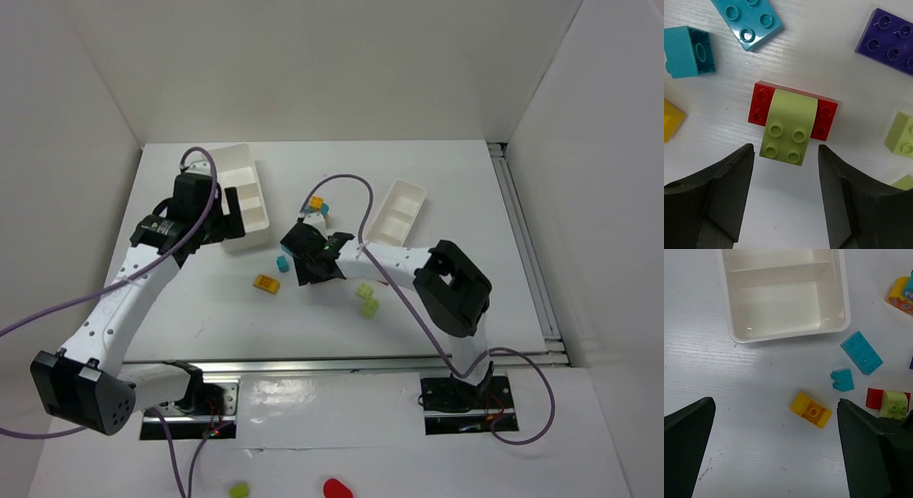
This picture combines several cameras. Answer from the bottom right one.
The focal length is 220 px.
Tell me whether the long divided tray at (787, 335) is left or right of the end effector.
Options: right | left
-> right
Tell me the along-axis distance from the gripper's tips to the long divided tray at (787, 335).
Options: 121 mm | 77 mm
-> 121 mm
